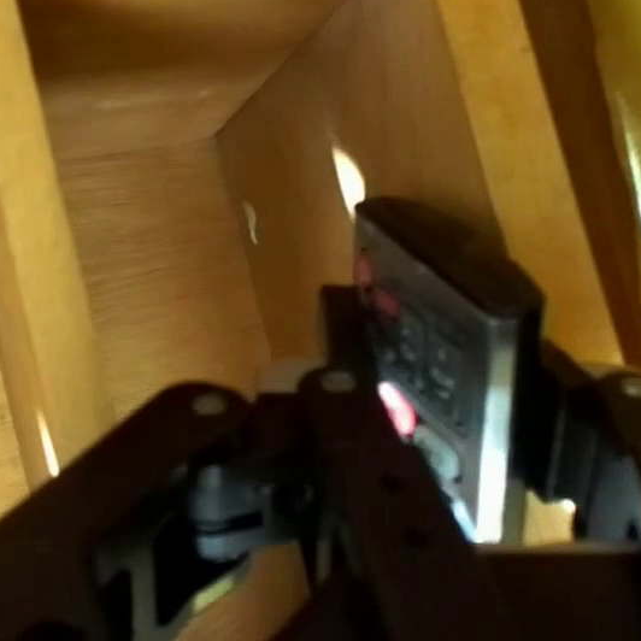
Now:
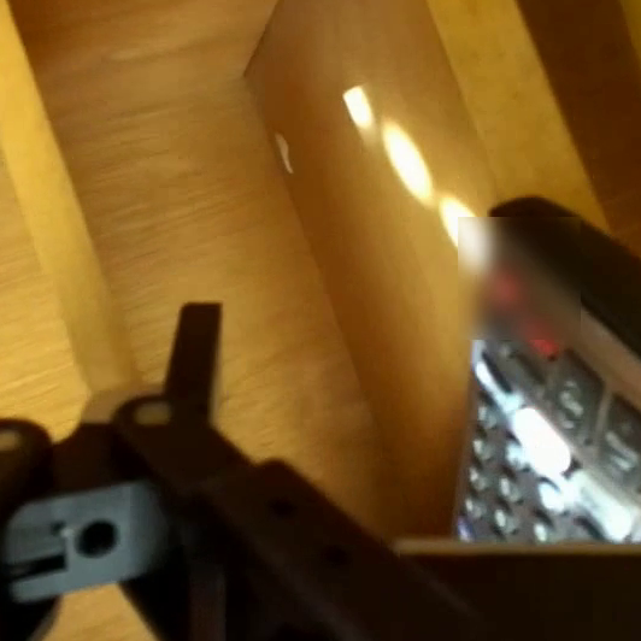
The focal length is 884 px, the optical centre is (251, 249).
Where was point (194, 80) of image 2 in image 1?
[166, 135]
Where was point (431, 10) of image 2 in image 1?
[470, 119]
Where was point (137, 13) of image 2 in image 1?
[136, 67]
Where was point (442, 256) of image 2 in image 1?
hidden
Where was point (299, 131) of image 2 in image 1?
[274, 206]
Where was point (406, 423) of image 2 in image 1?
hidden
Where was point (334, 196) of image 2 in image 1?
[304, 279]
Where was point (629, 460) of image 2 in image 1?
moved
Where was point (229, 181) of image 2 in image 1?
[187, 243]
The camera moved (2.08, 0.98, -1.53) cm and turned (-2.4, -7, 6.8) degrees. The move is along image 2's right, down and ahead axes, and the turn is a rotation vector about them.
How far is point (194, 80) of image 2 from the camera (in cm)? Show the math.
Same point in image 1: (166, 135)
Lens distortion: small
Corrected for the turn = (166, 135) rotated by (2.4, 7, -6.8) degrees = (259, 102)
Disparity in x = 259 − 194 = 65 px
Pixels from centre = 259 − 251 = 8 px
Depth = (focal length × move right − pixels from centre × move ahead) ÷ disparity = (884 × 2.08 − 8 × (-1.53)) ÷ 65 = (1838.72 − (-12.24)) ÷ 65 = 1850.96 ÷ 65 = 28.5 cm
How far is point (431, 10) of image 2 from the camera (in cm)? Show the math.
Same point in image 1: (470, 119)
Lens distortion: small
Corrected for the turn = (470, 119) rotated by (2.4, 7, -6.8) degrees = (570, 42)
Disparity in x = 570 − 431 = 139 px
Pixels from centre = 570 − 251 = 319 px
Depth = (focal length × move right − pixels from centre × move ahead) ÷ disparity = (884 × 2.08 − 319 × (-1.53)) ÷ 139 = (1838.72 − (-488.07)) ÷ 139 = 2326.79 ÷ 139 = 16.7 cm
